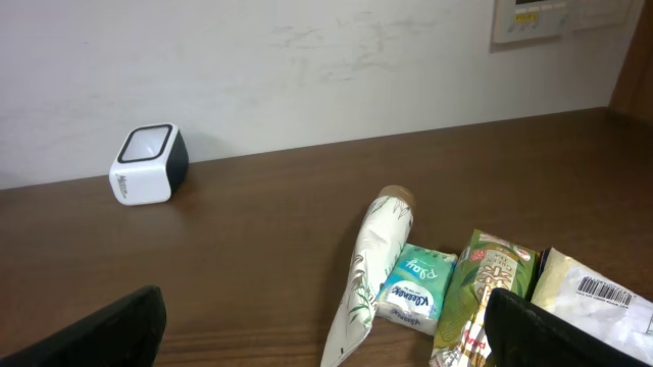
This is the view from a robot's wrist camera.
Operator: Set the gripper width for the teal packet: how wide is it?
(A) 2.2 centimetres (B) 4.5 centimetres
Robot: B
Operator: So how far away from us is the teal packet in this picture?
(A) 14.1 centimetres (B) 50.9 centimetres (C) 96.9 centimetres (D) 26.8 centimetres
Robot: D
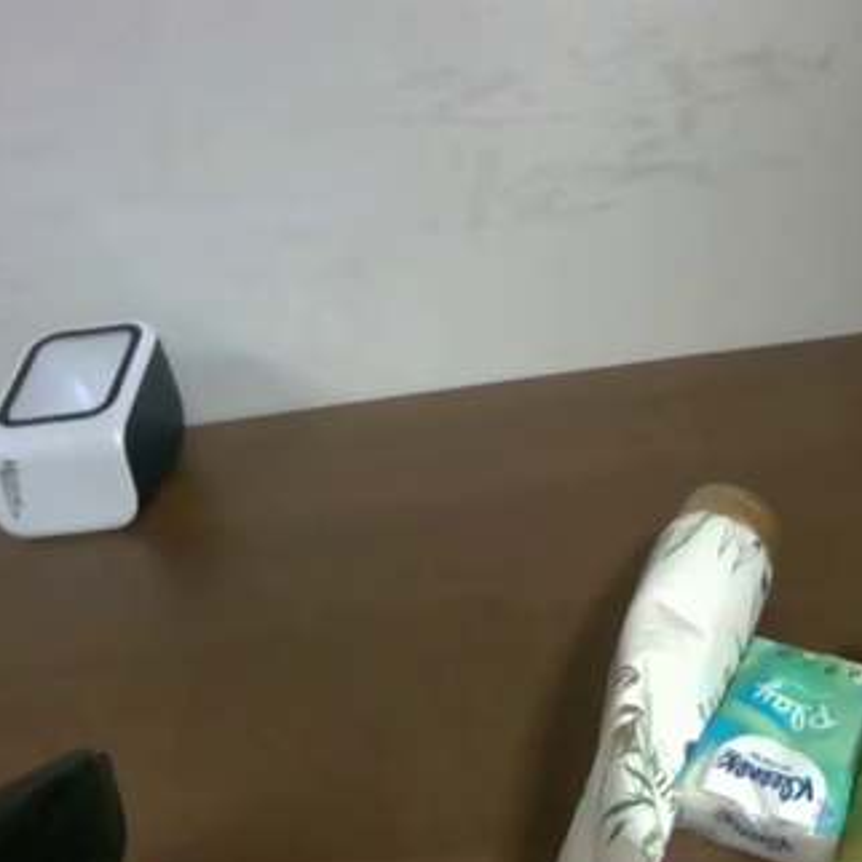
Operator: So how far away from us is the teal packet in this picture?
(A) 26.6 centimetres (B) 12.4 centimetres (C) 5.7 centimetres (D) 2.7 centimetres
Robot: A
